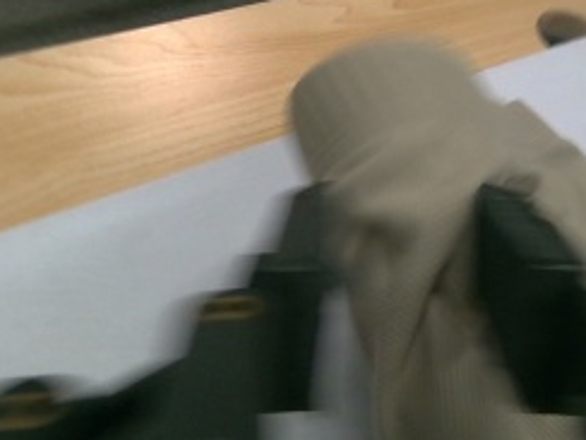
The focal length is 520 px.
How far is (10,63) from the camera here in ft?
0.793

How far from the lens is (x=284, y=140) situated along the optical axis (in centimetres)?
20.7

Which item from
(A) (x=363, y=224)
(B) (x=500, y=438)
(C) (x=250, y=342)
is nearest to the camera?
(C) (x=250, y=342)

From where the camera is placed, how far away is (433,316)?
0.111 meters

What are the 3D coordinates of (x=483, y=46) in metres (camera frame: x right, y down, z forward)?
(0.108, -0.098, 0.285)

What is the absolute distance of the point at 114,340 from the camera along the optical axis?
160 mm

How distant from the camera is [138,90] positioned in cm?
24.1

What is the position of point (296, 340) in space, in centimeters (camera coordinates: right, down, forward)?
(0.1, 1.8, 7.9)

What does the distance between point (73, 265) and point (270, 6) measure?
0.589ft

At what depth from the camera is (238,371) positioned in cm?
6.2

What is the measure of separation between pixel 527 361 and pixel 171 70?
0.704 feet

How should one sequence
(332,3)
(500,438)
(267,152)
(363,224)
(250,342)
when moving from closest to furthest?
1. (250,342)
2. (500,438)
3. (363,224)
4. (267,152)
5. (332,3)

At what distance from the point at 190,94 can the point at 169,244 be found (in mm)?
91

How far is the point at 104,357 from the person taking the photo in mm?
157

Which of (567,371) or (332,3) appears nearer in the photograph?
(567,371)

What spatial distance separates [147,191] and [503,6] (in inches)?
9.75

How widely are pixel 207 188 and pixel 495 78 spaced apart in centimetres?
14.8

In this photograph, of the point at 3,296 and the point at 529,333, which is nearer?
the point at 529,333

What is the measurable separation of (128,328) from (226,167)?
0.068 metres

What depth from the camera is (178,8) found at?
4.293 ft

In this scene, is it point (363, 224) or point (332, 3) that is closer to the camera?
point (363, 224)

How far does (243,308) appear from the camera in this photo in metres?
0.074

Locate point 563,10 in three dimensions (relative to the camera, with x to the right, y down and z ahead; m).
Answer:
(0.171, -0.133, 0.312)
